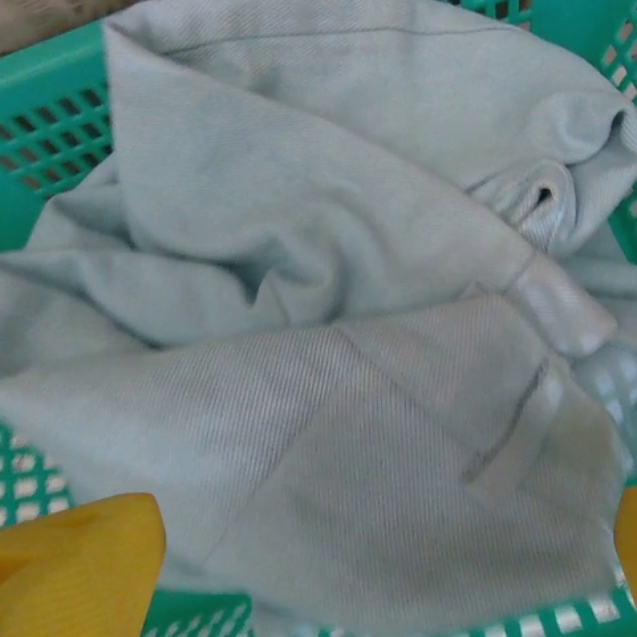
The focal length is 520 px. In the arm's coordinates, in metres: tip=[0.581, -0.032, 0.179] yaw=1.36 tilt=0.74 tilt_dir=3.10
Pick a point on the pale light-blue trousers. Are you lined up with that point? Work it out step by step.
Pale light-blue trousers: at (353, 332)
Spot straight below the gripper: (420, 499)
Offset right in the image ~ -0.019 m
Offset up in the image ~ 0.049 m
Image right, in the arm's axes = (cos(yaw), sin(yaw)) = (cos(1.36), sin(1.36)) = (0.209, 0.978)
Image up, in the arm's axes = (-sin(yaw), cos(yaw)) = (-0.978, 0.209)
Move = offset right * image right + offset up * image up = -0.019 * (0.209, 0.978) + 0.049 * (-0.978, 0.209) = (-0.052, -0.008) m
Goal = tip + move = (0.581, -0.032) + (-0.052, -0.008) = (0.529, -0.040) m
Distance to move = sqrt((-0.052)**2 + (-0.008)**2) = 0.053 m
Lined up (within 0.02 m)? 0.053 >= 0.02, so no
